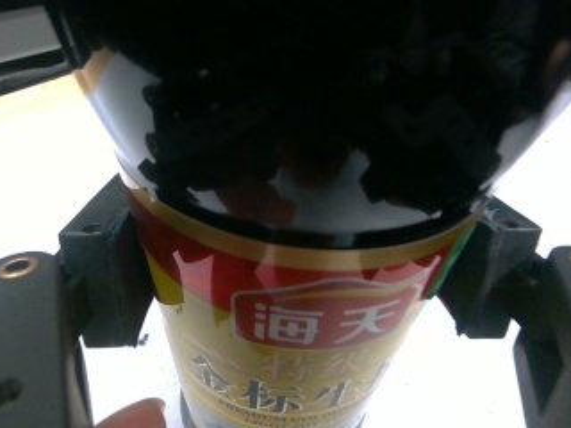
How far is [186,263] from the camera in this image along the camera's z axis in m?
0.068

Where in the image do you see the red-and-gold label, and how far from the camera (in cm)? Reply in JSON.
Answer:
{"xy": [306, 329], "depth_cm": 7.2}

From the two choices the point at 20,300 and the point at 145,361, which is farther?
the point at 145,361

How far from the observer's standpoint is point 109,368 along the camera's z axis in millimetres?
196

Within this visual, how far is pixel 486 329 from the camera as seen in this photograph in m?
0.092

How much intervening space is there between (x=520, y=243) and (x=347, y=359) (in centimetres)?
4.4

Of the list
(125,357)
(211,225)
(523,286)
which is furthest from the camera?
(125,357)

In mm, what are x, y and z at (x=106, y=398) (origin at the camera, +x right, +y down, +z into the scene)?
(-87, 90, 182)

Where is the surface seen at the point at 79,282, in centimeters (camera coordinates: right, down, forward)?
(-4.2, 1.4, 7.6)

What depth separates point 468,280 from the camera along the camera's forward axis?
0.092 metres

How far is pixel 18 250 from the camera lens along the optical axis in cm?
22.7

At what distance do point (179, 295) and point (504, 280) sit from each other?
0.229 ft

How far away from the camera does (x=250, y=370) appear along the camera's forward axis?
81mm

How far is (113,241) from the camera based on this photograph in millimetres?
76

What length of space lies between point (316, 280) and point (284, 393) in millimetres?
36

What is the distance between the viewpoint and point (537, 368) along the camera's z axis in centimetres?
7.7

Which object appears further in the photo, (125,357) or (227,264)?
(125,357)
